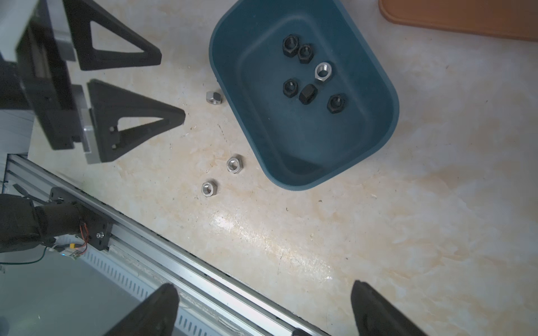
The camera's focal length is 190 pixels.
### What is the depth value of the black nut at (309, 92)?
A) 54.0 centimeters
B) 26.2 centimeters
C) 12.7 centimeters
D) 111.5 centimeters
B

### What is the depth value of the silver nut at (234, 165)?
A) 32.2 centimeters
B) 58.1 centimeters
A

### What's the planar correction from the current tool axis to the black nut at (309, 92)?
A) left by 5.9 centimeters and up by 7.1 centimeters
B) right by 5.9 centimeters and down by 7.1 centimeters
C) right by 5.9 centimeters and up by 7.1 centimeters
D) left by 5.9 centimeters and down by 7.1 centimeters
C

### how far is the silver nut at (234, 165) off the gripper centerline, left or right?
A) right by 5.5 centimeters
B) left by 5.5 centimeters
B

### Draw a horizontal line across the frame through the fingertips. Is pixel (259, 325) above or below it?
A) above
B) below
B

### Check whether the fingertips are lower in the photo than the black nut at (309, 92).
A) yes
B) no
A

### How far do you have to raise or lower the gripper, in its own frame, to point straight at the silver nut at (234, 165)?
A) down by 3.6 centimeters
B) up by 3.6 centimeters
A

